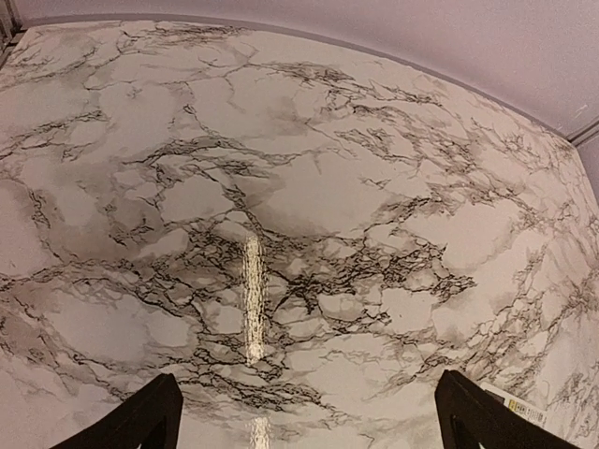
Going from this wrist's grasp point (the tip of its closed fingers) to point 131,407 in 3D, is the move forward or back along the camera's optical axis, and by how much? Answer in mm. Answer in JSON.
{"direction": "back", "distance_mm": 25}

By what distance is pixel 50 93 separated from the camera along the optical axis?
0.227m

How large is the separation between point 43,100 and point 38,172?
0.089 metres

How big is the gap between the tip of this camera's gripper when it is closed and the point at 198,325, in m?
0.142

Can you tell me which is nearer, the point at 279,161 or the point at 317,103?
the point at 279,161

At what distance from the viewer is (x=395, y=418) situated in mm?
229

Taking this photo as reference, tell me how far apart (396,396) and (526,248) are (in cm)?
28.0

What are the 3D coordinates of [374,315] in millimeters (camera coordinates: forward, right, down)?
(256, 59, 71)

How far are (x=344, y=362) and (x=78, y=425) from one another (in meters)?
0.211

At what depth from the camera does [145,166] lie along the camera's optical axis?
237 millimetres

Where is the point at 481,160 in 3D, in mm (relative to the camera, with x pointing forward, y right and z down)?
(384, 244, -98)

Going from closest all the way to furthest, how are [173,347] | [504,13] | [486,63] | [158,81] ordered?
1. [173,347]
2. [158,81]
3. [504,13]
4. [486,63]

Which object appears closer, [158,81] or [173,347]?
[173,347]

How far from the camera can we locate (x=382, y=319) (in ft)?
0.843

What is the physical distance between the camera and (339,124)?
31.8 centimetres

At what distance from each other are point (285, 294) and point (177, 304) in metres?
0.082

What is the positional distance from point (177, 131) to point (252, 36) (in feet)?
0.562

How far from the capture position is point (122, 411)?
2.58 inches

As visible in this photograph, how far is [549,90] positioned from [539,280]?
41.7cm

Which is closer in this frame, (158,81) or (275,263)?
(275,263)

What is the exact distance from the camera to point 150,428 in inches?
2.82

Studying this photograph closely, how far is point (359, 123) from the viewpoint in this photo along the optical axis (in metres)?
0.328

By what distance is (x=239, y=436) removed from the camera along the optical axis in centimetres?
19.1

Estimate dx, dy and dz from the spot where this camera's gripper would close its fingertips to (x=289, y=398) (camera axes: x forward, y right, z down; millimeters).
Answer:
(119, -13, 71)

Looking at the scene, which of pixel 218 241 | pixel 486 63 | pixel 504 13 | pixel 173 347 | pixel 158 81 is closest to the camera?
pixel 173 347

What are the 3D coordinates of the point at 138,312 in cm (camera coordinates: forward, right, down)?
(20.0, -12.0, 5.8)

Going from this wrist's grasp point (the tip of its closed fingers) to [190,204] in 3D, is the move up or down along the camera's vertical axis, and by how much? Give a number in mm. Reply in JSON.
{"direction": "up", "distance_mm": 74}
